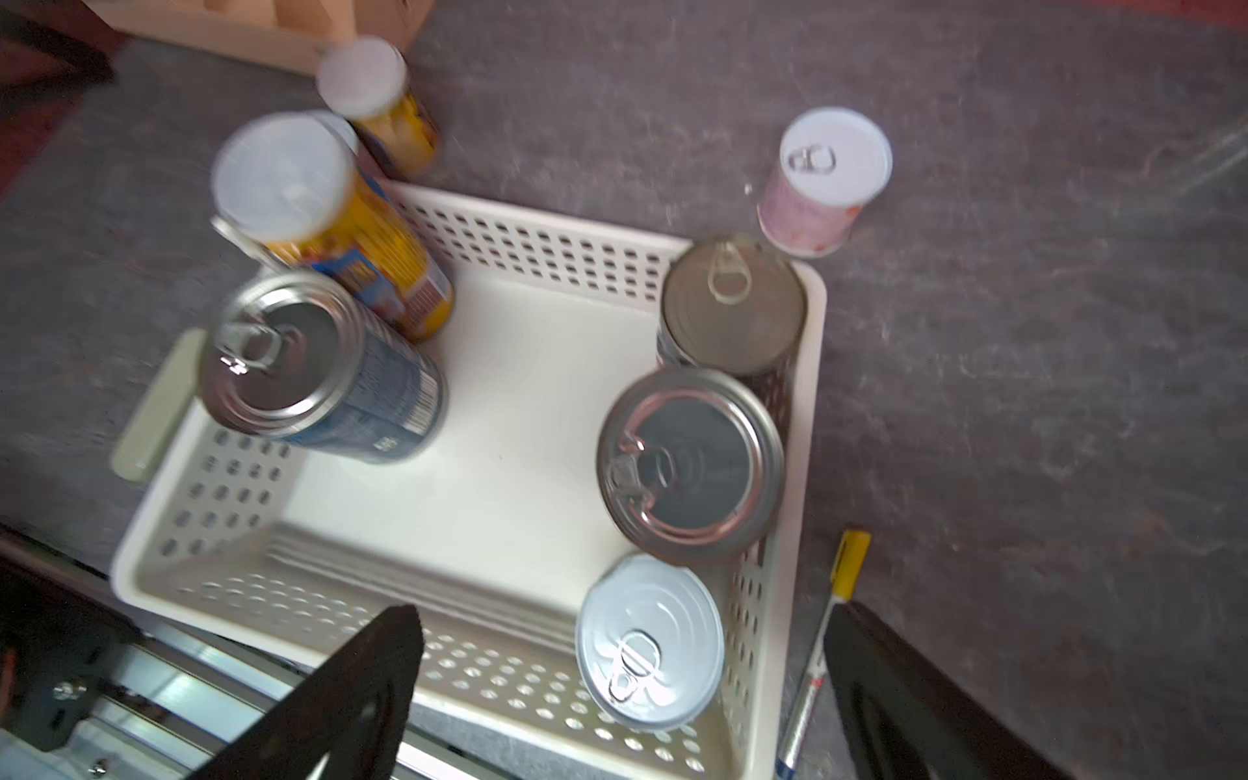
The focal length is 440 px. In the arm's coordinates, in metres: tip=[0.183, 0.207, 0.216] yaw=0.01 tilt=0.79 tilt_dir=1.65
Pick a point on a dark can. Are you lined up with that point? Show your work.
Dark can: at (734, 294)
Spot straight below the gripper: (637, 578)
Gap right in the picture ≈ 0.051 m
Gap up in the picture ≈ 0.130 m
Picture right, in the arm's axes = (cos(yaw), sin(yaw)) = (cos(0.01), sin(0.01)) = (1.000, 0.010)
Picture up, in the arm's axes = (-sin(yaw), cos(yaw)) = (-0.010, 1.000)
Move = gap right × picture right + gap up × picture up = 0.051 × (1.000, 0.010) + 0.130 × (-0.010, 1.000) = (0.050, 0.131) m
New position = tip + move = (0.183, 0.207) + (0.050, 0.131) = (0.233, 0.338) m
Length of the move = √(0.050² + 0.131²) = 0.140 m
Lined up (within 0.02 m)? 0.140 ≥ 0.02, so no
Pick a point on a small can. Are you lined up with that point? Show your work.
Small can: at (309, 377)
Spot straight below the gripper: (637, 578)
Gap right in the picture ≈ -0.167 m
Gap up in the picture ≈ 0.090 m
Picture right, in the arm's axes = (cos(yaw), sin(yaw)) = (cos(0.01), sin(0.01)) = (1.000, 0.010)
Picture up, in the arm's axes = (-sin(yaw), cos(yaw)) = (-0.010, 1.000)
Move = gap right × picture right + gap up × picture up = -0.167 × (1.000, 0.010) + 0.090 × (-0.010, 1.000) = (-0.168, 0.088) m
New position = tip + move = (0.183, 0.207) + (-0.168, 0.088) = (0.015, 0.295) m
Length of the move = √((-0.168)² + 0.088²) = 0.190 m
Lined up (within 0.02 m)? 0.190 ≥ 0.02, so no
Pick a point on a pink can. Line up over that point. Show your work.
Pink can: at (834, 166)
Spot straight below the gripper: (637, 578)
Gap right in the picture ≈ 0.136 m
Gap up in the picture ≈ 0.249 m
Picture right, in the arm's axes = (cos(yaw), sin(yaw)) = (cos(0.01), sin(0.01)) = (1.000, 0.010)
Picture up, in the arm's axes = (-sin(yaw), cos(yaw)) = (-0.010, 1.000)
Move = gap right × picture right + gap up × picture up = 0.136 × (1.000, 0.010) + 0.249 × (-0.010, 1.000) = (0.134, 0.250) m
New position = tip + move = (0.183, 0.207) + (0.134, 0.250) = (0.317, 0.457) m
Length of the move = √(0.134² + 0.250²) = 0.284 m
Lined up before the move (within 0.02 m)? 0.284 ≥ 0.02, so no
